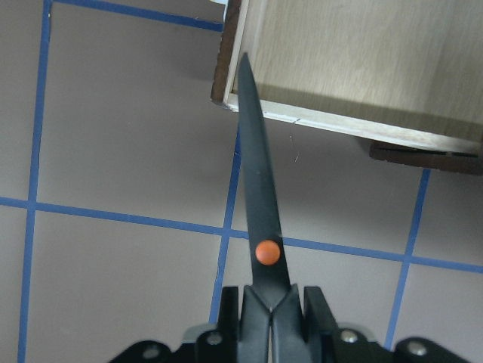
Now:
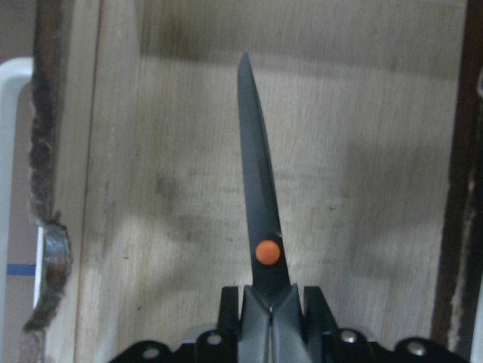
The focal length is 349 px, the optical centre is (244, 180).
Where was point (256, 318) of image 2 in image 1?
moved
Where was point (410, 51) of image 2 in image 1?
out of view
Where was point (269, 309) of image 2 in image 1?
moved
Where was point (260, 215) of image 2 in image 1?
moved
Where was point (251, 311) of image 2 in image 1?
moved
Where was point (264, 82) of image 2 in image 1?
out of view
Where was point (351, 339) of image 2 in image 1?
on the gripper
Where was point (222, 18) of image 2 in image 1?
out of view
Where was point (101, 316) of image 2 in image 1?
out of view
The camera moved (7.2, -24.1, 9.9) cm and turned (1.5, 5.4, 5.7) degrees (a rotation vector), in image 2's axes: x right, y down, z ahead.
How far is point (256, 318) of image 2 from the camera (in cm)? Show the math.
In image 1: it moved, so can't triangulate
Depth ~ 13.4 cm
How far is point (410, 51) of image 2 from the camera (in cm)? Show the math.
In image 1: out of view, so can't triangulate
Depth ~ 19.8 cm
